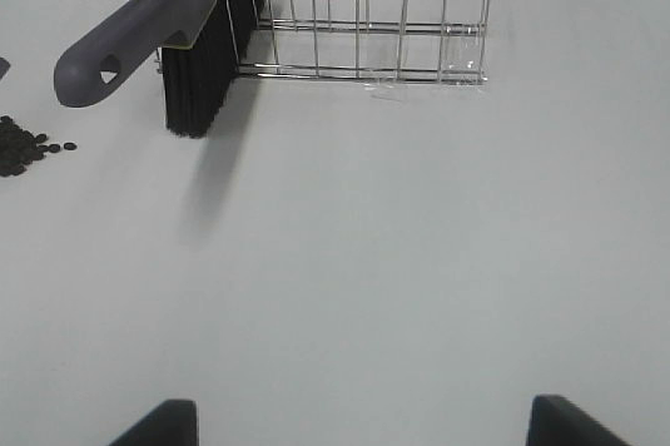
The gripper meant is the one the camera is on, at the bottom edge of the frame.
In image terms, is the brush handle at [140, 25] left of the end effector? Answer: yes
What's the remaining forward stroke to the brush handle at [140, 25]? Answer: Projected onto the approach axis, the distance from the fingertips to the brush handle at [140, 25] comes to 33cm.
